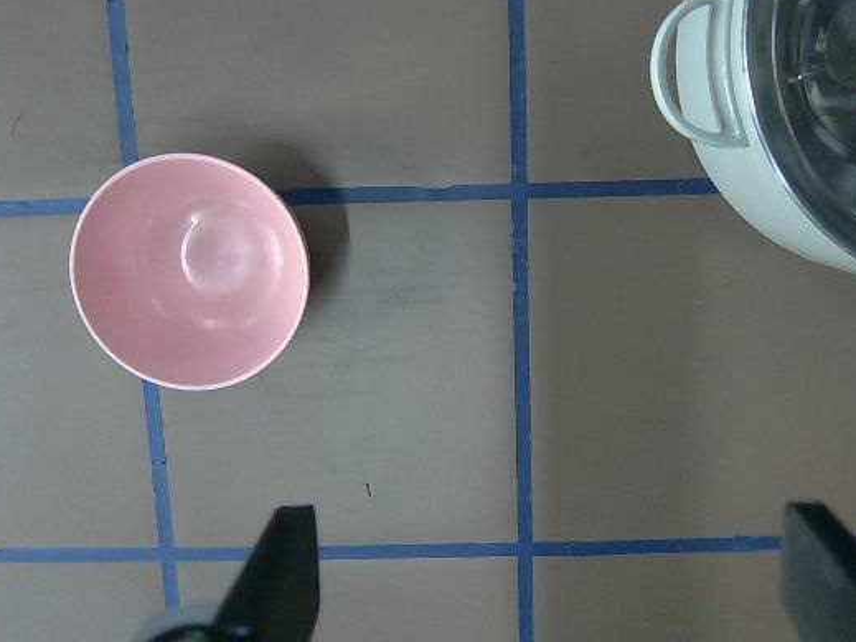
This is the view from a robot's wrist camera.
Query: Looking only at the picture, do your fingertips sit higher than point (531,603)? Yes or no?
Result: yes
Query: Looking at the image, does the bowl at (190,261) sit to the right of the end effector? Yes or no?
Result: no
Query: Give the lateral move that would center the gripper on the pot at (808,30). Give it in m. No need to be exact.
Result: 0.16 m right
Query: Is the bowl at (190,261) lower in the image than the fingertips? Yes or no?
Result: no
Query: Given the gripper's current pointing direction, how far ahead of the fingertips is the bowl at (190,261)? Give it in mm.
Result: about 317 mm
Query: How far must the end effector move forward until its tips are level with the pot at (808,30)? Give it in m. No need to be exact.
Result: about 0.26 m
